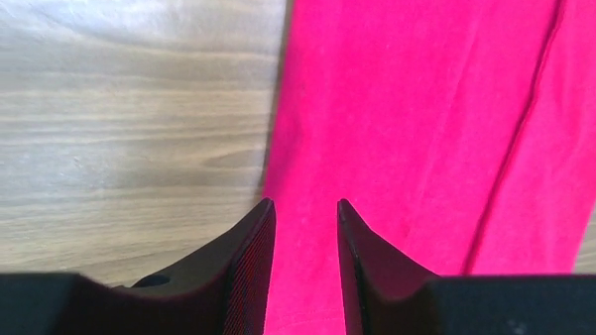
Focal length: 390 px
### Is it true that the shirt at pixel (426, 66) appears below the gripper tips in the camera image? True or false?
False.

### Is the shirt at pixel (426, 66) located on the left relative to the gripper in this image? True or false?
False

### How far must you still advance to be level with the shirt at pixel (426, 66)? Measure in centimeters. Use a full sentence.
The fingertips would draw level with the shirt at pixel (426, 66) after a forward move of 10.0cm.

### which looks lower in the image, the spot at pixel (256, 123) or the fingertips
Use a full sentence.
In the image, the fingertips appear lower than the spot at pixel (256, 123).

